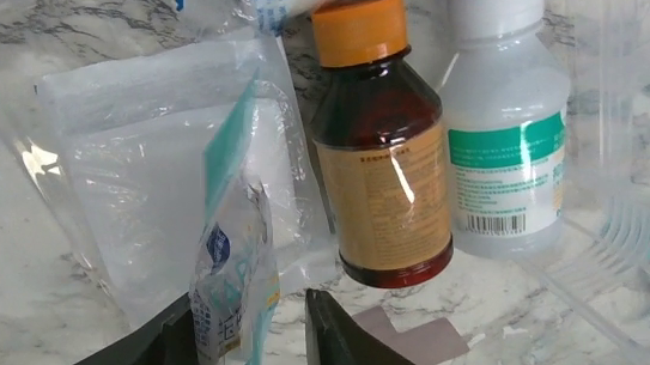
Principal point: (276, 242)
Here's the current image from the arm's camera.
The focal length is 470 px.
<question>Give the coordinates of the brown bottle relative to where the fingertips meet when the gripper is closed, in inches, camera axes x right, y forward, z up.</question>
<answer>(1.6, 0.0, 2.1)</answer>
